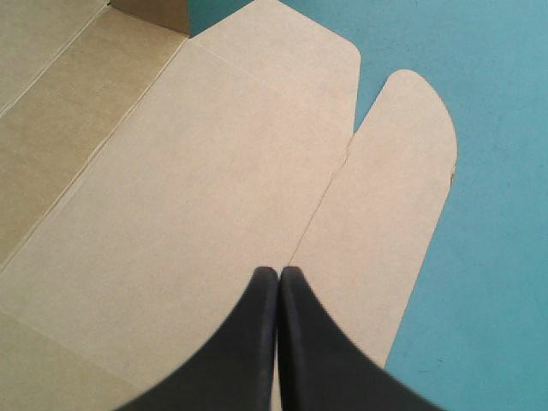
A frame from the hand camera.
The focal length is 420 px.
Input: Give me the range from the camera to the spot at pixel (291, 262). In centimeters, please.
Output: approximately 34.7 centimeters
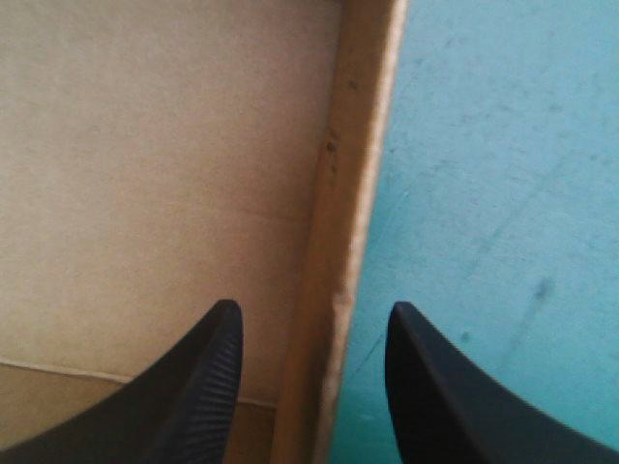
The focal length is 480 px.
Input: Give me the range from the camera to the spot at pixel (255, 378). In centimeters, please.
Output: approximately 20.7 centimeters
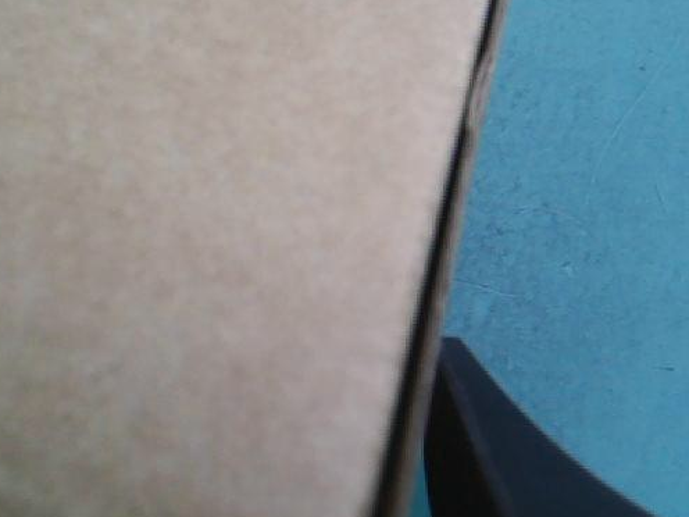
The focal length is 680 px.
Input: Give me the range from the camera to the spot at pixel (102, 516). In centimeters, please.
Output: approximately 6.3 centimeters
